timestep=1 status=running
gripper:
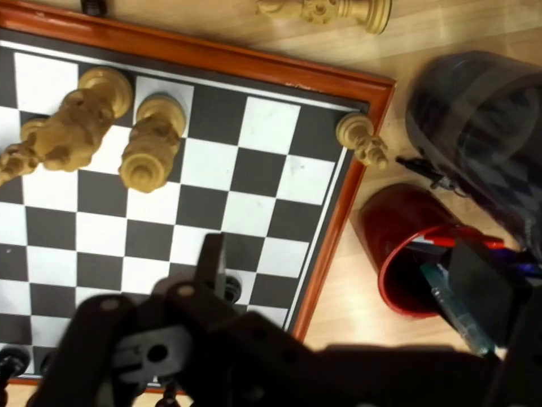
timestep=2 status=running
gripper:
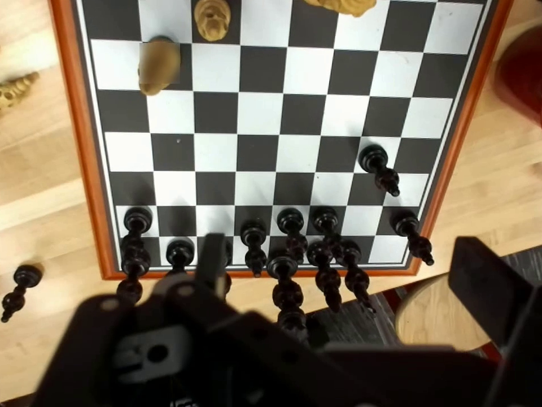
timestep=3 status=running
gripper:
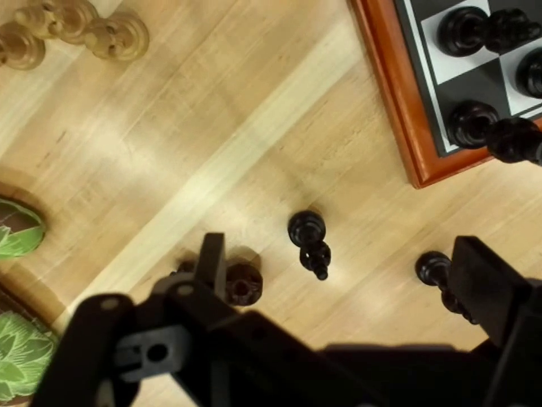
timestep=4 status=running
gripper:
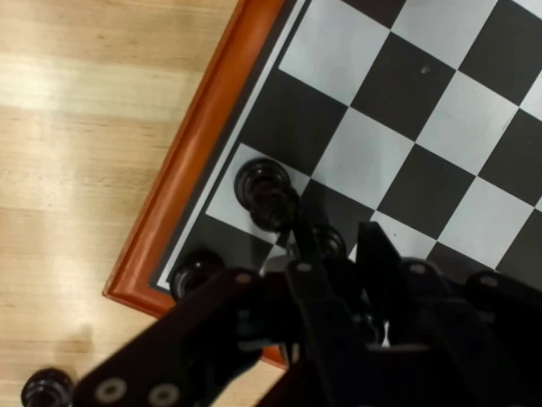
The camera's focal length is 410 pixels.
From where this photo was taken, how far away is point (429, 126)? Depth: 212 millimetres.
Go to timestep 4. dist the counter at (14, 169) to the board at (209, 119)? ~105 millimetres
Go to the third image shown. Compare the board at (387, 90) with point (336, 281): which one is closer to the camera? That's the board at (387, 90).
